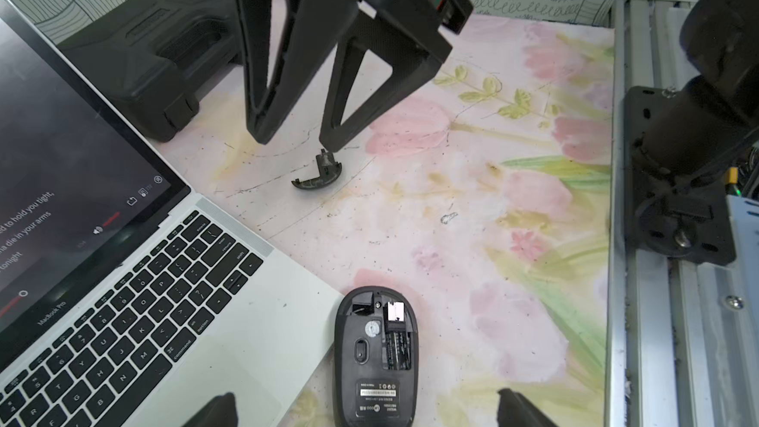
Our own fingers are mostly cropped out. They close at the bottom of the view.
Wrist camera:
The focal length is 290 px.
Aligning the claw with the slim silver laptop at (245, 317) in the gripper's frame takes 10 cm left and 7 cm down.
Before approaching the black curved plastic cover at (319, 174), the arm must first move 5 cm left and 1 cm up.
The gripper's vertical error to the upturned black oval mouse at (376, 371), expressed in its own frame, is 7 cm down.
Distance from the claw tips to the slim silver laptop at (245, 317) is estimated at 17 cm.
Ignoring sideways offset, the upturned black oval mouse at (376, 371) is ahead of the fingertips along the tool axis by 7 cm.
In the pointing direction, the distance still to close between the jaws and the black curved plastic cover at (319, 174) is 25 cm.
